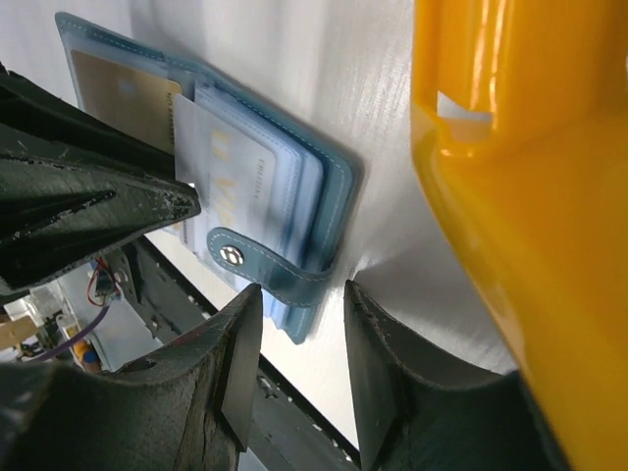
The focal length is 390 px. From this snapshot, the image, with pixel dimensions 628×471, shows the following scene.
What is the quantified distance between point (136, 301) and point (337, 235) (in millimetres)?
294

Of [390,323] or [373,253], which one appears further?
[373,253]

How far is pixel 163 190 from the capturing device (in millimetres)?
159

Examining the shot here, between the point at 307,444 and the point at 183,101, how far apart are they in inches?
8.36

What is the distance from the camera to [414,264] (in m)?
0.124

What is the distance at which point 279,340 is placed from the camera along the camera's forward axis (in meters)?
0.215

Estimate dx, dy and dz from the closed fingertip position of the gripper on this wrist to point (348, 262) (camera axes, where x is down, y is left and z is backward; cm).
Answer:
(-1.1, -1.7, 0.3)

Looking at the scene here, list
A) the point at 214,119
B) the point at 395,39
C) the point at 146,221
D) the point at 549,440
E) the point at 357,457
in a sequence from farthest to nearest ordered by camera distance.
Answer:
1. the point at 357,457
2. the point at 146,221
3. the point at 214,119
4. the point at 395,39
5. the point at 549,440

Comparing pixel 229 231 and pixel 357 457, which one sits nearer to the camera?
pixel 229 231

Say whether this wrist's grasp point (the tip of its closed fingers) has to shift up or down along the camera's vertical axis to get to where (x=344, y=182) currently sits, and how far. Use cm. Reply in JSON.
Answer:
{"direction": "up", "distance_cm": 3.8}

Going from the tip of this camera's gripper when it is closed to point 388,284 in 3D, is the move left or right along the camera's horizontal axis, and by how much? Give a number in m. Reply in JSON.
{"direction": "right", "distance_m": 0.030}

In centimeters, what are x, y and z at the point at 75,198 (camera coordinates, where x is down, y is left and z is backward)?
(-1.6, 9.3, -14.8)

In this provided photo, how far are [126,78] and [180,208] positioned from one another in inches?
2.22

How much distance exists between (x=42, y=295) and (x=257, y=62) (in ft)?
2.918

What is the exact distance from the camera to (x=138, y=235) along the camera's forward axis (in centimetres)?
17.0

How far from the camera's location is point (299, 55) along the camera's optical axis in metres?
0.121

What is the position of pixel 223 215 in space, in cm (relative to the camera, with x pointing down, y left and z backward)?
(-1.0, 3.9, -16.7)

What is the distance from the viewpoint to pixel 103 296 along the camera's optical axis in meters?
0.384

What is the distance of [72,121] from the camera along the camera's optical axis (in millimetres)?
153

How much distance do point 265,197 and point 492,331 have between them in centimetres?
8.9

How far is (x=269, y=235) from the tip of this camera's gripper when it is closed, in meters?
0.026

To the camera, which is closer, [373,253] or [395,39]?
[395,39]

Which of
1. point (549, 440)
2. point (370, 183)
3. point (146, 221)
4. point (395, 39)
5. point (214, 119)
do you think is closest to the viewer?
point (549, 440)

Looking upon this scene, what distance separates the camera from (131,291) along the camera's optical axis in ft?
1.177

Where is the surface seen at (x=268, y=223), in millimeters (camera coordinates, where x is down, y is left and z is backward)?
(-6, 18, -151)

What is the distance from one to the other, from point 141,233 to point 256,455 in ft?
0.788

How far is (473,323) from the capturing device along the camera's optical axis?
0.385ft
